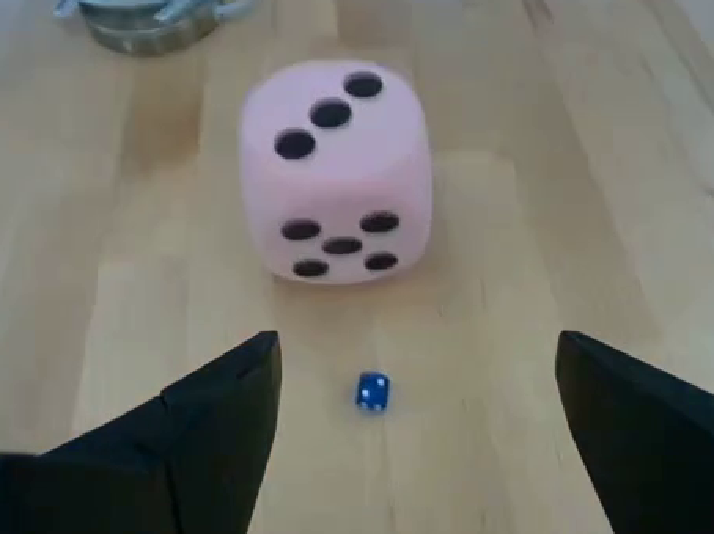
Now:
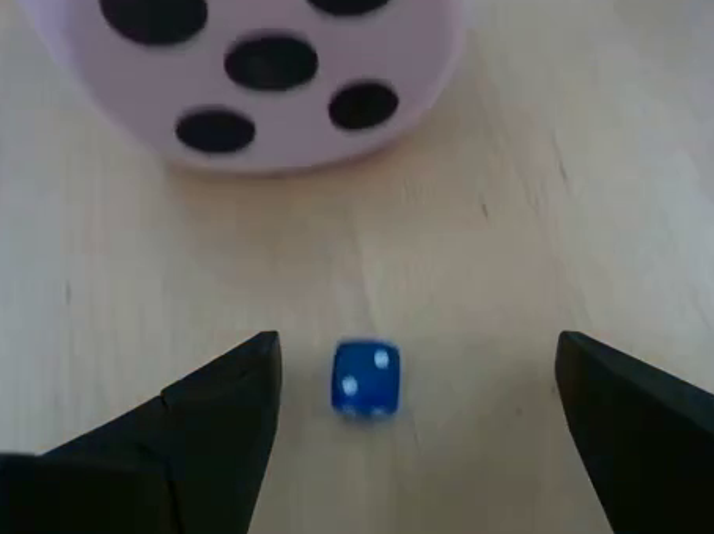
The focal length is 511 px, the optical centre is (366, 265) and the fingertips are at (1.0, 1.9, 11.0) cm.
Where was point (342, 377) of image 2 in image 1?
[362, 389]
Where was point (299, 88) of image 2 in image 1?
[351, 254]
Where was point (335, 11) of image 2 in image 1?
[370, 230]
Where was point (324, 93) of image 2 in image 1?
[362, 256]
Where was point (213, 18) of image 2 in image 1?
[321, 232]
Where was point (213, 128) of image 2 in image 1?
[309, 267]
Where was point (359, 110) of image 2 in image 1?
[378, 263]
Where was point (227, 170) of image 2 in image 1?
[313, 286]
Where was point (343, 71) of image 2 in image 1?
[372, 249]
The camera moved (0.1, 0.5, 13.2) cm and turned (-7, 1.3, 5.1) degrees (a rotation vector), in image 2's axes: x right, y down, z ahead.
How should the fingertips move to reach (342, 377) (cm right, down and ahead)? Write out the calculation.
Same point in image 1: (362, 389)
Lens distortion: small
Corrected for the turn = (362, 389) rotated by (7, -1.3, -5.1) degrees = (359, 325)
Shift in y = 325 - 377 = -52 px
Pixels from centre = 325 - 265 = 60 px
Depth = (focal length · move down - pixels from centre · move ahead) / shift = (511 · 0.5 - 60 · 13.2) / (-52) = (255.5 - 792) / (-52) = -536.5 / (-52) = 10.3 cm
Right of the camera = (x - centre x) · depth / focal length = (342 - 366) · 10.3 / 511 = -0.5 cm
Down from the camera = (y - centre y) · depth / focal length = (377 - 265) · 10.3 / 511 = 2.3 cm
From the fingertips = (right, down, depth) - fingertips = (-0.5, 2.3, 10.3) - (1.0, 1.9, 11.0) = (-1.5, 0.4, -0.7) cm
Between the fingers? yes
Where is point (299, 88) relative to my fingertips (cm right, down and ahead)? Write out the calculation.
Same point in image 1: (351, 254)
Lens distortion: small
Corrected for the turn = (351, 254) rotated by (7, -1.3, -5.1) degrees = (335, 193)
Shift in y = 193 - 88 = 105 px
Pixels from centre = 193 - 265 = -72 px
Depth = (focal length · move down - pixels from centre · move ahead) / shift = (511 · 0.5 - (-72) · 13.2) / 105 = (255.5 - (-950.4)) / 105 = 1205.9 / 105 = 11.5 cm
Right of the camera = (x - centre x) · depth / focal length = (299 - 366) · 11.5 / 511 = -1.5 cm
Down from the camera = (y - centre y) · depth / focal length = (88 - 265) · 11.5 / 511 = -4.0 cm
From the fingertips = (right, down, depth) - fingertips = (-1.5, -4.0, 11.5) - (1.0, 1.9, 11.0) = (-2.5, -5.9, 0.5) cm
Between the fingers? no
